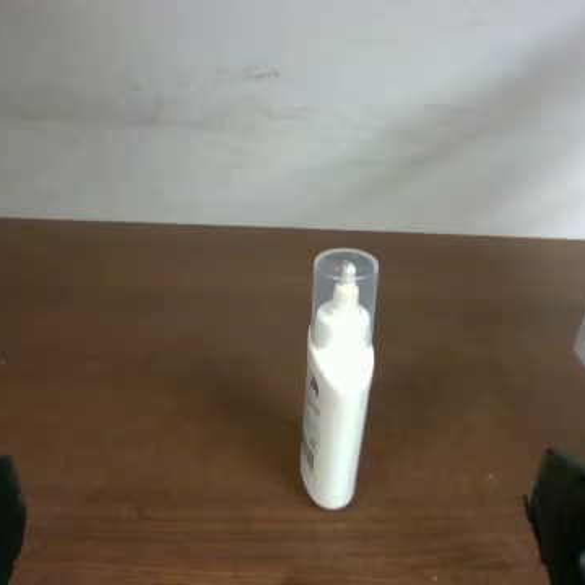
How far from the tips of my gripper is the bottle at (340, 351)?
Answer:
about 15.3 cm
